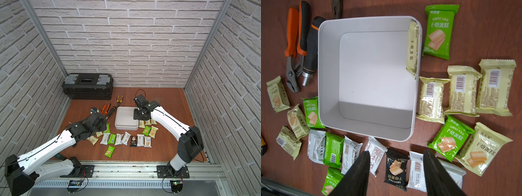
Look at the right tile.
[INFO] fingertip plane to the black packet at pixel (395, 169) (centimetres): 8.2
